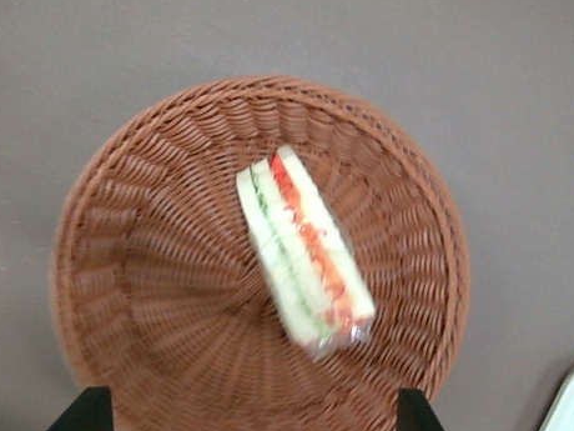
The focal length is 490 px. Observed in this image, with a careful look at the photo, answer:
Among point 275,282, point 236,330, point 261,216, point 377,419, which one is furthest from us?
point 236,330

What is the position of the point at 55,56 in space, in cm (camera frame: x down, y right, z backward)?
(-12.1, -17.7, -37.9)

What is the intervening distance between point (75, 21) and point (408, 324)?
1.128 feet

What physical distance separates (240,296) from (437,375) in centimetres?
15.8

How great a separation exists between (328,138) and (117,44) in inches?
7.02

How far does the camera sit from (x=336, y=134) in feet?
1.143

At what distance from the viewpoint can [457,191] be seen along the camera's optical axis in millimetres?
391

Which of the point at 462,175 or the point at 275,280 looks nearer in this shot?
the point at 275,280

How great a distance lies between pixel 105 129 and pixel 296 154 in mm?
150

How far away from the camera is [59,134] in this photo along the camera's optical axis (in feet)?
1.254

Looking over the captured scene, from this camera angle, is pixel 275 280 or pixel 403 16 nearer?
pixel 275 280

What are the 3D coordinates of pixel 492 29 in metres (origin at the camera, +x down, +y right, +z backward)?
(-0.146, 0.161, -0.383)

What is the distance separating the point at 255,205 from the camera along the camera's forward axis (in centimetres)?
32.1

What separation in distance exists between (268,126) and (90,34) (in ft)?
0.514

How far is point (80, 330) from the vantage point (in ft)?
1.131

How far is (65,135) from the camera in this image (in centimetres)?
38.2

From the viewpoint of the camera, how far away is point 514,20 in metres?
0.383

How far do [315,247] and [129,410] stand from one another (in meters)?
0.194

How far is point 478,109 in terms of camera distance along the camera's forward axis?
1.270 feet

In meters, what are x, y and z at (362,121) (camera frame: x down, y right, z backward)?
(-0.062, 0.051, -0.327)

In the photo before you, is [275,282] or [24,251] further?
[24,251]

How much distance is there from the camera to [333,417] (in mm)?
366

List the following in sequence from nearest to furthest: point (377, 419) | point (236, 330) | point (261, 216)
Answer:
point (261, 216) < point (377, 419) < point (236, 330)
